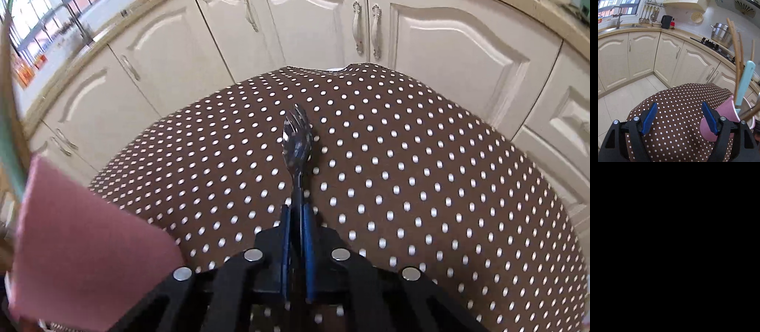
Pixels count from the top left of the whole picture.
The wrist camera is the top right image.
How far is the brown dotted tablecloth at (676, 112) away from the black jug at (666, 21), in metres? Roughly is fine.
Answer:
Looks like 1.23 metres.
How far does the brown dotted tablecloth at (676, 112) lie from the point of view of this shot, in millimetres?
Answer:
178 millimetres, roughly.
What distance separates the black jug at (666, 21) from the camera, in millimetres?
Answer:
I'd say 901 millimetres.
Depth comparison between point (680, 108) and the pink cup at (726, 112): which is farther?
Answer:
Point (680, 108), I'd say.
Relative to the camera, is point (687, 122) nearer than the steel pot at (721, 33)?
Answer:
yes
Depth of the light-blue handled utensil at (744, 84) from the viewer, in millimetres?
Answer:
The light-blue handled utensil at (744, 84) sits about 95 millimetres away.
